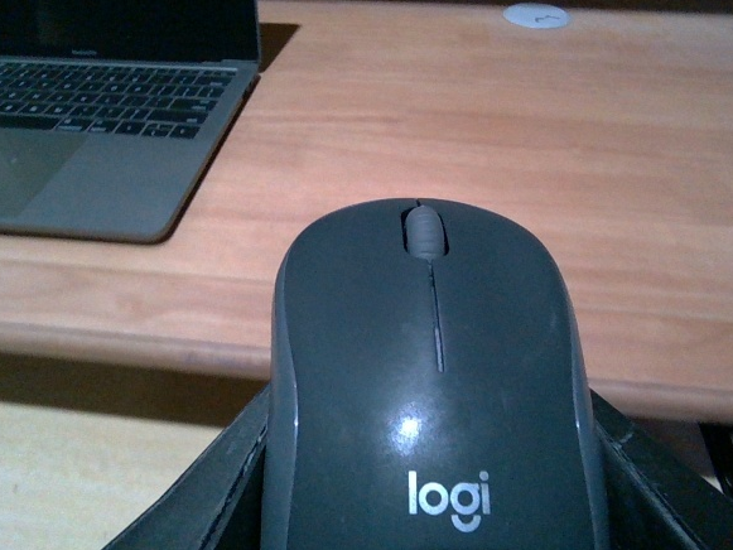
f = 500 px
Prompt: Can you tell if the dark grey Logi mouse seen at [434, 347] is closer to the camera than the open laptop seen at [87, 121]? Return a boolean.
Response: True

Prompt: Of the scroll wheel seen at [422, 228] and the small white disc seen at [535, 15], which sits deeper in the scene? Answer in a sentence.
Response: Depth comparison of the scroll wheel seen at [422, 228] and the small white disc seen at [535, 15]: the farther is the small white disc.

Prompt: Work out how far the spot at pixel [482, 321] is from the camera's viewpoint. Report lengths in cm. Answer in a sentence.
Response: The estimated depth of the spot at pixel [482, 321] from the camera is 8.3 centimetres.

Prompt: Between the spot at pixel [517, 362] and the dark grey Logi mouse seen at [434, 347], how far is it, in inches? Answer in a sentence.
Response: The segment joining the dark grey Logi mouse seen at [434, 347] and the spot at pixel [517, 362] has a length of 0.5 inches.

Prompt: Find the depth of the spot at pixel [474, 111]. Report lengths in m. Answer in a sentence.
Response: In this image, the depth of the spot at pixel [474, 111] is roughly 0.385 metres.

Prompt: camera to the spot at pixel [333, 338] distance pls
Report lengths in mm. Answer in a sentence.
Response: From where the picture was taken, the spot at pixel [333, 338] is about 82 millimetres away.

